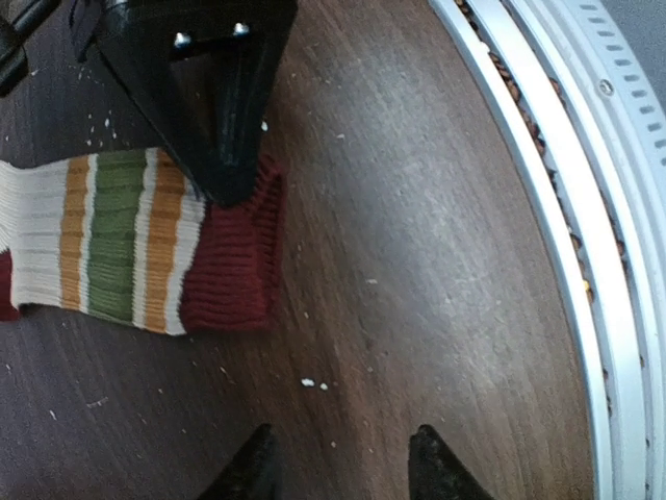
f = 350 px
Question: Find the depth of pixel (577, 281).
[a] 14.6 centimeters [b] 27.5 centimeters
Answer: a

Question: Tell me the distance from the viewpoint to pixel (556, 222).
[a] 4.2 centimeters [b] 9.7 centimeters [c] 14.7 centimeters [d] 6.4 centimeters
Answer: c

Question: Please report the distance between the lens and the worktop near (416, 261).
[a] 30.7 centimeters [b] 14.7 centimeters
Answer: b

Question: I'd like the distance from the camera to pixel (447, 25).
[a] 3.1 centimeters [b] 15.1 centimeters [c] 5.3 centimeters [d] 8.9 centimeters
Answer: b

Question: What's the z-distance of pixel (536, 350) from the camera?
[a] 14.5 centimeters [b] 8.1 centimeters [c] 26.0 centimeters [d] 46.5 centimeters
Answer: a

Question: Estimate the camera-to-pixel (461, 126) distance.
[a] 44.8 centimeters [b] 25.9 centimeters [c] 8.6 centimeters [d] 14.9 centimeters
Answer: d

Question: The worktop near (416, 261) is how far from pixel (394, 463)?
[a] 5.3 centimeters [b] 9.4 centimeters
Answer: b

